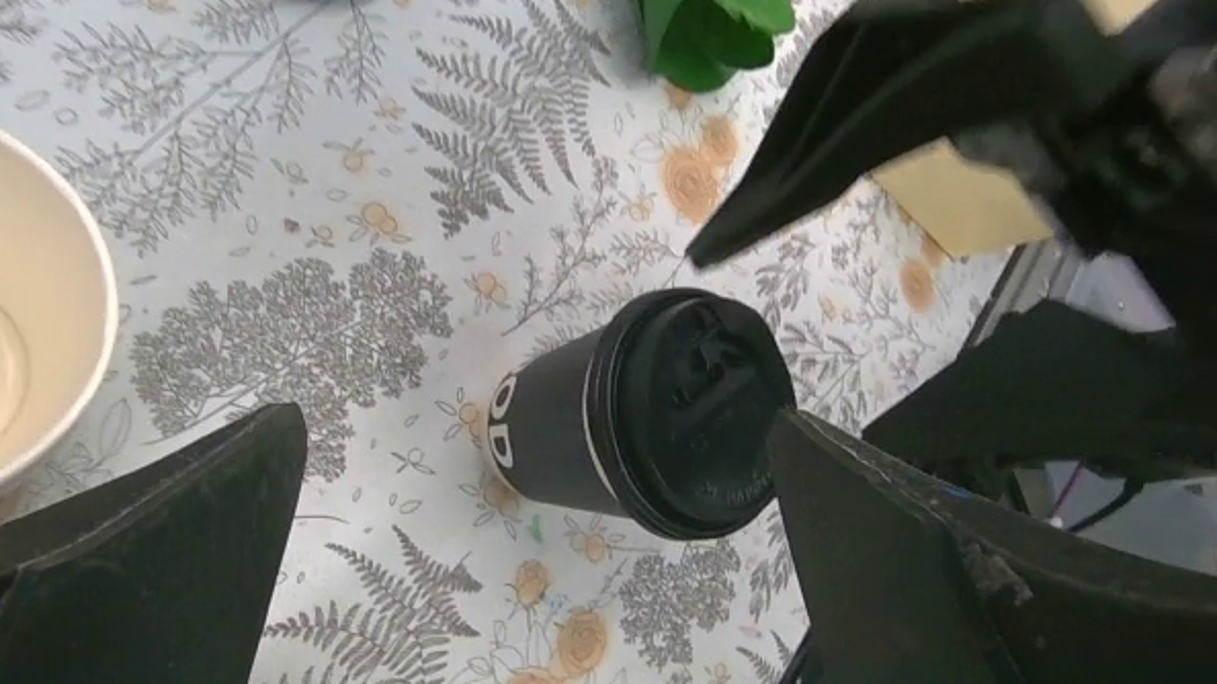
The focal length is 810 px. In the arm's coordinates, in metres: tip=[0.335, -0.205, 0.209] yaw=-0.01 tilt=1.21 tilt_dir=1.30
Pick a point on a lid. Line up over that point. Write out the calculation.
Lid: at (705, 388)
Spot straight below the gripper: (258, 481)
Offset right in the image ≈ 0.112 m
Offset up in the image ≈ 0.029 m
Image right, in the arm's axes = (cos(yaw), sin(yaw)) = (cos(-0.01), sin(-0.01)) = (1.000, -0.010)
Image up, in the arm's axes = (-sin(yaw), cos(yaw)) = (0.010, 1.000)
Move = offset right × image right + offset up × image up = 0.112 × (1.000, -0.010) + 0.029 × (0.010, 1.000) = (0.112, 0.028) m
New position = tip + move = (0.335, -0.205) + (0.112, 0.028) = (0.447, -0.177) m
Length of the move = √(0.112² + 0.028²) = 0.115 m
Lined up to begin with (within 0.02 m)? 0.115 ≥ 0.02, so no
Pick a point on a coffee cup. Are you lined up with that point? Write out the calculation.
Coffee cup: at (640, 422)
Spot straight below the gripper: (258, 481)
Offset right in the image ≈ 0.090 m
Offset up in the image ≈ 0.017 m
Image right, in the arm's axes = (cos(yaw), sin(yaw)) = (cos(-0.01), sin(-0.01)) = (1.000, -0.010)
Image up, in the arm's axes = (-sin(yaw), cos(yaw)) = (0.010, 1.000)
Move = offset right × image right + offset up × image up = 0.090 × (1.000, -0.010) + 0.017 × (0.010, 1.000) = (0.090, 0.016) m
New position = tip + move = (0.335, -0.205) + (0.090, 0.016) = (0.425, -0.189) m
Length of the move = √(0.090² + 0.016²) = 0.091 m
Lined up (within 0.02 m)? 0.091 ≥ 0.02, so no
